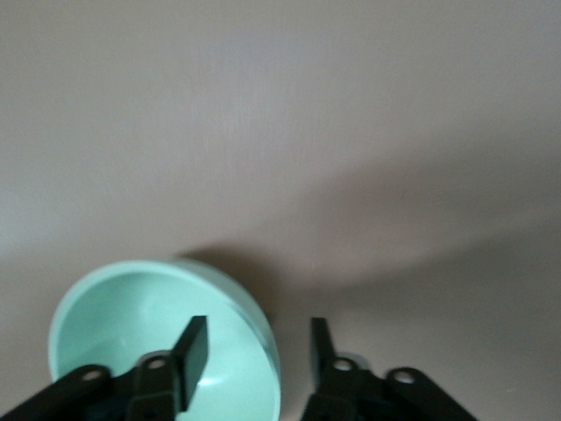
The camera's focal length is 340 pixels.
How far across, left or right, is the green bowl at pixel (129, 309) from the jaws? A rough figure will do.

9 cm left.

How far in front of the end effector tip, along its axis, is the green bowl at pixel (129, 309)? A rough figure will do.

Approx. 5 cm.

